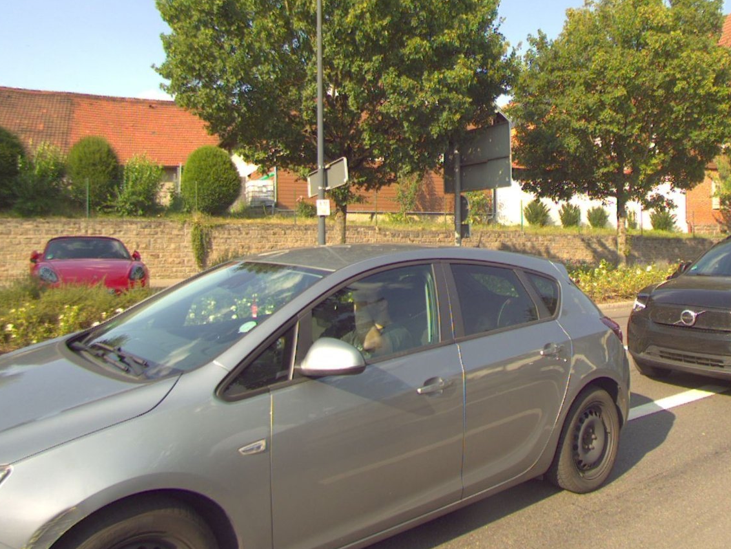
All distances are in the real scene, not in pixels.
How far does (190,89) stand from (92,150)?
396 inches

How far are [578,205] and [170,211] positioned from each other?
1900 cm

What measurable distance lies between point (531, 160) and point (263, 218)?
9.99m

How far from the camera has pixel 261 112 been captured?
1247cm

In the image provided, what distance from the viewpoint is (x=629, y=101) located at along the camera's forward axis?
1600cm

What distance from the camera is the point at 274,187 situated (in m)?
26.1

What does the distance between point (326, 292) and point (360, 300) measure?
1.22 ft

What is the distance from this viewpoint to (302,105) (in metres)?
13.3

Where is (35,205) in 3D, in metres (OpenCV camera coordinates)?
(-10.47, -2.15, 21.09)

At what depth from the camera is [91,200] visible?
21841 mm

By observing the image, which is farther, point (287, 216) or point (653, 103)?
point (287, 216)

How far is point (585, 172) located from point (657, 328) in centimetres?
1208

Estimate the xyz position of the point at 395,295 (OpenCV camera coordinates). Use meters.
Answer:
(0.16, 0.10, 3.39)

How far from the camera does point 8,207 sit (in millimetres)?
21381

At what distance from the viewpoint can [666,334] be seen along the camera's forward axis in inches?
246

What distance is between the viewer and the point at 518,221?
2986 centimetres

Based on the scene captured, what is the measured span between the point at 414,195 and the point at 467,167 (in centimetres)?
1215

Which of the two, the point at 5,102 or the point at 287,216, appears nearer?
the point at 287,216

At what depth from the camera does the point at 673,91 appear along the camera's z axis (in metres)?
17.0

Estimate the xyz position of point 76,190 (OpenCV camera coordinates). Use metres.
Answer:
(-9.48, -2.68, 21.71)

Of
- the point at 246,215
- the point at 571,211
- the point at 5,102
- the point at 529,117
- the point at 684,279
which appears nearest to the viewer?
the point at 684,279

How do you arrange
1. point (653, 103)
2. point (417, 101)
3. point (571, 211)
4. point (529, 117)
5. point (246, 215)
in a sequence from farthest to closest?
point (571, 211), point (246, 215), point (653, 103), point (529, 117), point (417, 101)

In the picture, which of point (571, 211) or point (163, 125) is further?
point (163, 125)
